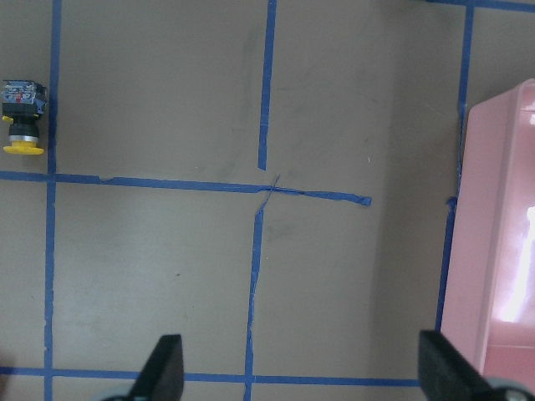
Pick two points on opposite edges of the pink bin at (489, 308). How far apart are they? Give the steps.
Physical size: about 32.2 cm
Opposite edges: (488, 100), (488, 375)
Size in pixels = 375 - 100 = 275 px
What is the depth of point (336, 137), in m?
0.46
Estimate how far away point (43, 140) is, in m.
0.44
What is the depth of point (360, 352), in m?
0.49
